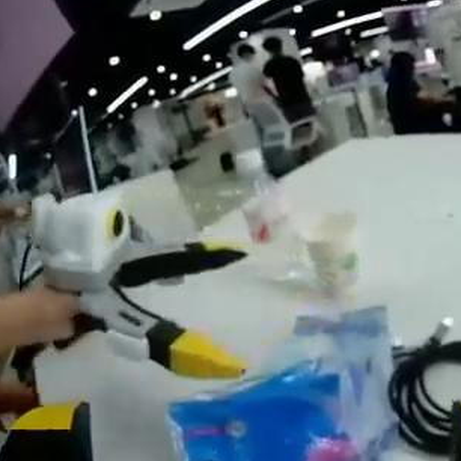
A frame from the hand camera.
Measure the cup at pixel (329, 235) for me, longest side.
I'd put the cup at pixel (329, 235) at 9.5 cm.
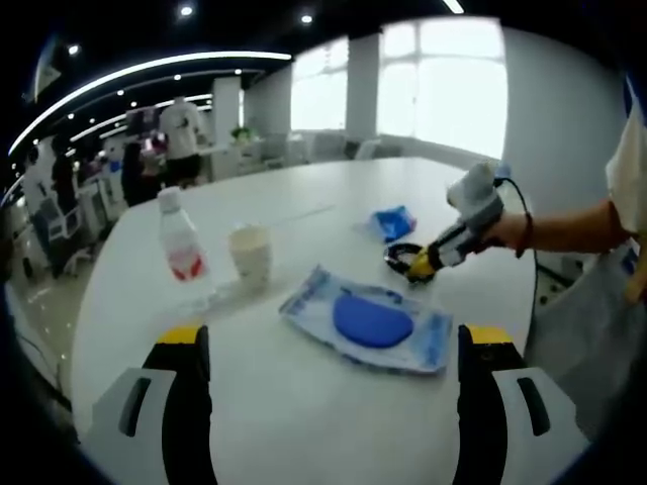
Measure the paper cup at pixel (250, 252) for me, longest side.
I'd put the paper cup at pixel (250, 252) at 9.8 cm.
